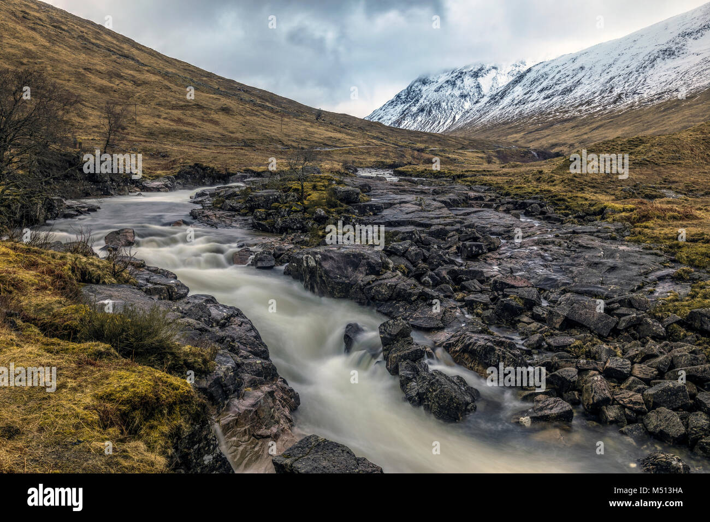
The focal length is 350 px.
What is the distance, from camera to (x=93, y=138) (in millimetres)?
61281

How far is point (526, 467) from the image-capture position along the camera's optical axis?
8.01m

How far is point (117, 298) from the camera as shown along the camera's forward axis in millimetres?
8508

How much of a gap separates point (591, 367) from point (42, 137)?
27320 mm

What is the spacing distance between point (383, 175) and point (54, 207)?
2009 inches

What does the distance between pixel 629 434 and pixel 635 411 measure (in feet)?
2.13

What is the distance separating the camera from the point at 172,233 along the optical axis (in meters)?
24.0

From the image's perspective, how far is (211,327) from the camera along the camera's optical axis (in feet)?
30.6

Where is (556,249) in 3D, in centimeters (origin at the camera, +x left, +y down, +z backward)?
(-1174, -68, -2041)

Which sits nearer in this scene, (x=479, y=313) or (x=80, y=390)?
(x=80, y=390)

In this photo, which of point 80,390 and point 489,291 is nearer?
point 80,390

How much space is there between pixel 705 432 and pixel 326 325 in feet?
36.5

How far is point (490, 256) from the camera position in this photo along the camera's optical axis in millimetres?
20406

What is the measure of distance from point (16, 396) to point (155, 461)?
1.96m

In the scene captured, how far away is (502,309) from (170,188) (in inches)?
1734

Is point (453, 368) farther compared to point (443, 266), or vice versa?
point (443, 266)

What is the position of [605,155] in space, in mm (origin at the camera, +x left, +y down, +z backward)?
(-34049, -14264, -47594)

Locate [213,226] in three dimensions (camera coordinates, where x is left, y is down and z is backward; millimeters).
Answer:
(10747, -2598, -26703)

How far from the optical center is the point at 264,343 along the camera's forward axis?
1104cm

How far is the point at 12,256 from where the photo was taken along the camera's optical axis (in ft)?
27.5

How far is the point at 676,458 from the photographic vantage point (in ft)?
22.3
